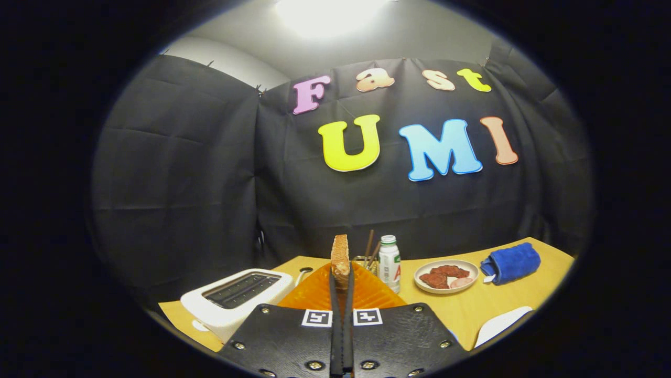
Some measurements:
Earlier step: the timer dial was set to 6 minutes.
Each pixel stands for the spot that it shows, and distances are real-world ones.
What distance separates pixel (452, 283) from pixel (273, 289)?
roughly 43.9 cm

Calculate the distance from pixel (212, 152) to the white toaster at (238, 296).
roughly 89.1 cm

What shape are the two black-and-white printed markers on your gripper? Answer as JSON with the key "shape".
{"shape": "square"}

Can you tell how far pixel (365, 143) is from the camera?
roughly 79.4 cm

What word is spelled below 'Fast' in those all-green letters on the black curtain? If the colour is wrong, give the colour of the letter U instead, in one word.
Yellow

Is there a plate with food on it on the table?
Yes, there is.

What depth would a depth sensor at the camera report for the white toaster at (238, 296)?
roughly 17.4 cm

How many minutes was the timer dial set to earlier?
The timer dial was set to 6 minutes.

